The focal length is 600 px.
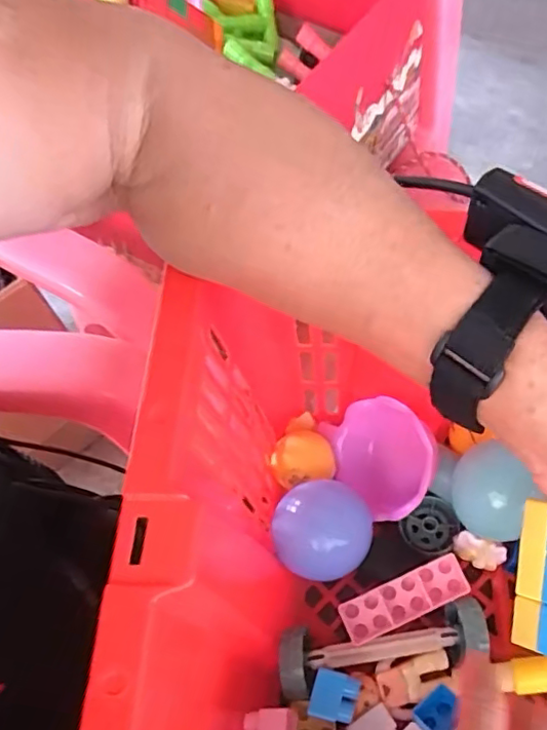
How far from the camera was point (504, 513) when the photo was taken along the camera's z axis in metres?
0.305

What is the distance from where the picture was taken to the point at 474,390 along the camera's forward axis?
0.705ft

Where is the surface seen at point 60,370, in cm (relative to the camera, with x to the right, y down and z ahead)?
(-12.7, 1.0, 40.8)

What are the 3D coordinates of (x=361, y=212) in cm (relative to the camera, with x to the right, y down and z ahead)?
(3.5, -5.3, 22.7)

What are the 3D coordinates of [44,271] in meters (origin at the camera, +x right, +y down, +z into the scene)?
(-0.145, -0.055, 0.452)

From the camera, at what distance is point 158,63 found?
9.68 inches

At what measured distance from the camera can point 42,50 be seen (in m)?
0.236

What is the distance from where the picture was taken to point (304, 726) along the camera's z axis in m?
0.304

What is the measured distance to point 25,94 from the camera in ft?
0.753

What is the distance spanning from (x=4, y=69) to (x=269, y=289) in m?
0.106

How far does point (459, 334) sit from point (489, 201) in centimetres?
5.6

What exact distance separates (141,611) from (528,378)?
15.9cm

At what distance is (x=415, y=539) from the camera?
35.2cm

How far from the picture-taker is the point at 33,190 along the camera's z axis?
0.237 m

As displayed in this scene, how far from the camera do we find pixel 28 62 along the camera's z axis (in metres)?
0.232
